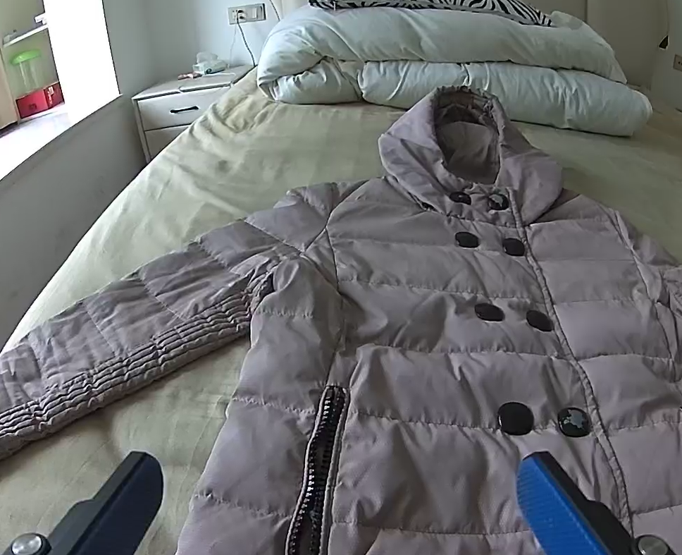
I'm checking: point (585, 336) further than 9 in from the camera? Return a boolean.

True

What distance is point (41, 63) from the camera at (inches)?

61.2 in.

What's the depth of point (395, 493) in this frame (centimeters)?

22.6 cm.

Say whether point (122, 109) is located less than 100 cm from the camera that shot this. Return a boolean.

False

